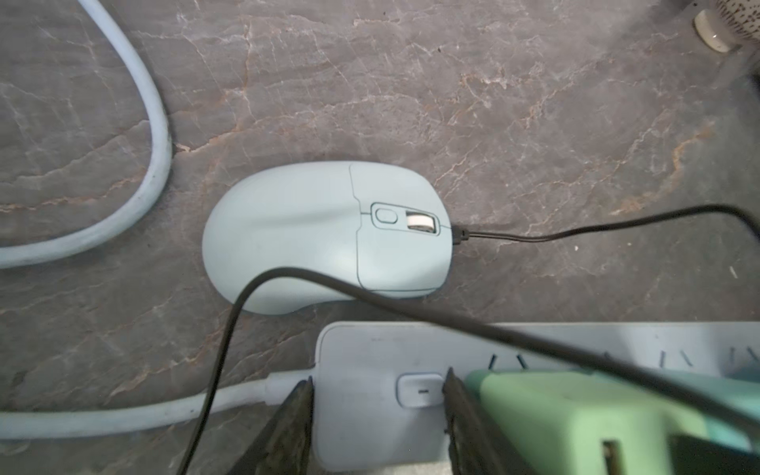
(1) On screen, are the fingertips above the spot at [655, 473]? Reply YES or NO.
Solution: YES
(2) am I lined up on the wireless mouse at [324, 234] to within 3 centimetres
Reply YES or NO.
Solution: NO
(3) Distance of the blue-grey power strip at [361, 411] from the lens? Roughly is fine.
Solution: around 9 centimetres
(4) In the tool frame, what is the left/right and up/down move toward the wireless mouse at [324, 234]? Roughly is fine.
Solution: 2 centimetres to the left, 5 centimetres up
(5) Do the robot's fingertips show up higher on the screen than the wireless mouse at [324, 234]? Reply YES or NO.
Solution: NO
